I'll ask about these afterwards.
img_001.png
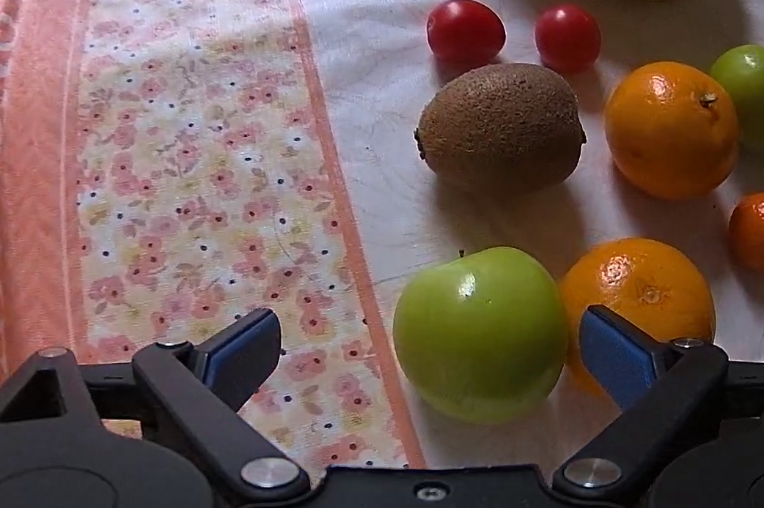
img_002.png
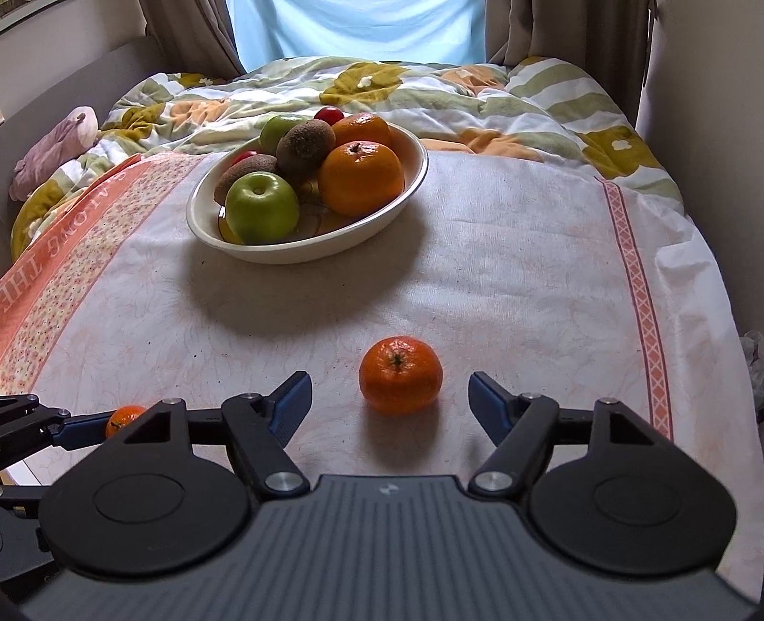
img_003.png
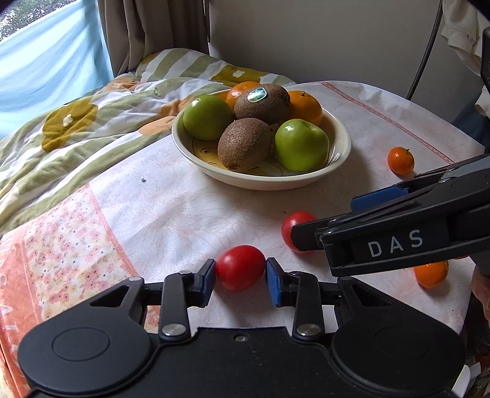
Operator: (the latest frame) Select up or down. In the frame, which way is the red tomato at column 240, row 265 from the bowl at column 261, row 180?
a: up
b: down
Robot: b: down
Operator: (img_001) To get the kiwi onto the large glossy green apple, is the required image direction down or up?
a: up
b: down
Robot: b: down
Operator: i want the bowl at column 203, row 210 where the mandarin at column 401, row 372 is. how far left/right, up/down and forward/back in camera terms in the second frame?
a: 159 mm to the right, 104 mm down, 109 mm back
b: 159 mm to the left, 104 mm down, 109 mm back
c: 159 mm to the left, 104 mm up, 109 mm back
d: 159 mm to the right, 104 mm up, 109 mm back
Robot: a: 159 mm to the right, 104 mm down, 109 mm back
